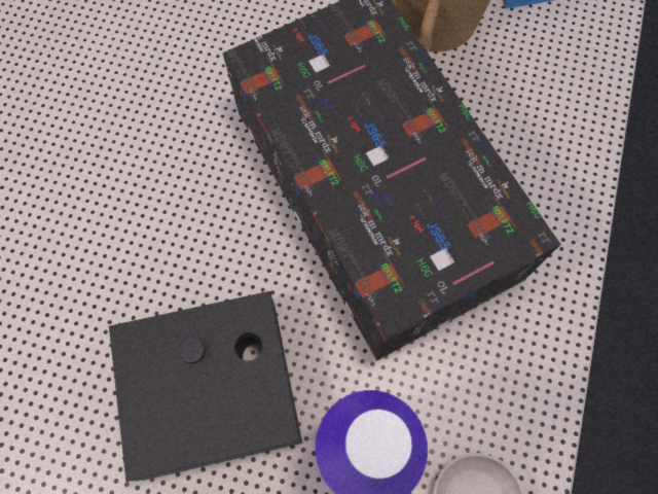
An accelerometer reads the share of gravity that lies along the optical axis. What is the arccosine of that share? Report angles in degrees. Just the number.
19
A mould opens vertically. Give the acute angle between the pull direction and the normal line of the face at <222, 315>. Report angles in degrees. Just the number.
0
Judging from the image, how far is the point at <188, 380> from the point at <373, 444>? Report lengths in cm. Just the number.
20
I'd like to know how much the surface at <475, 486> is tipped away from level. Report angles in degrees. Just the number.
0
